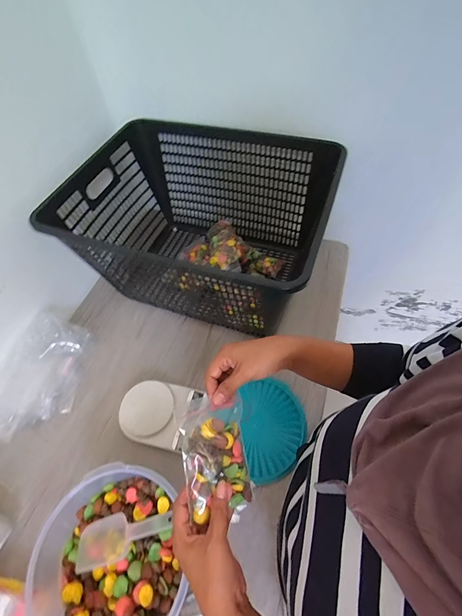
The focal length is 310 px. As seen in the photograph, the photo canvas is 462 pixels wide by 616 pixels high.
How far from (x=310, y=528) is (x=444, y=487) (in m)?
0.12

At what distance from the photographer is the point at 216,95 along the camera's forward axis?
68.4 centimetres

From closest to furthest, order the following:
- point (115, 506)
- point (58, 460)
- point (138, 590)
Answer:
point (138, 590) < point (115, 506) < point (58, 460)

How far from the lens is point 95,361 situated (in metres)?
0.76

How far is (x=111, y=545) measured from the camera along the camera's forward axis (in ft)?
1.49

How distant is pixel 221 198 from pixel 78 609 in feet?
2.82

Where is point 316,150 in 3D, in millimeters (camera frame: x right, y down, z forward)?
(191, -353, 670)

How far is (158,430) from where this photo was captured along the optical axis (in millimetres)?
630

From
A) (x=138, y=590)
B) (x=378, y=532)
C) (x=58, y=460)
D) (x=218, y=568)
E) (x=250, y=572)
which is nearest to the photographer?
(x=378, y=532)

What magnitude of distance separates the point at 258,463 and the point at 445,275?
2.614 feet

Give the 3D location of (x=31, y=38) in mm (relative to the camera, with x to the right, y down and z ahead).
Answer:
(-418, -569, 635)

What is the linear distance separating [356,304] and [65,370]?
0.99m

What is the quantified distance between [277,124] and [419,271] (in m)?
0.63

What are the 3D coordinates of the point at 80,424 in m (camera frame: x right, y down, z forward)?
(-0.329, 0.253, 0.680)

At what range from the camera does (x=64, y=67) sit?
68.4cm

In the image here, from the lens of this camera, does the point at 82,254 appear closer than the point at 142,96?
Yes

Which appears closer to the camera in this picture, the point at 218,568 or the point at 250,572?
the point at 218,568

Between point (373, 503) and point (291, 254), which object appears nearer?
point (373, 503)

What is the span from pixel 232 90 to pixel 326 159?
251 millimetres

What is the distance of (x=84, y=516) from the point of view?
1.564 ft

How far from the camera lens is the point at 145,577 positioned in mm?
427

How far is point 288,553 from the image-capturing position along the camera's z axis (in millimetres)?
299

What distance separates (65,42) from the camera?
2.132ft
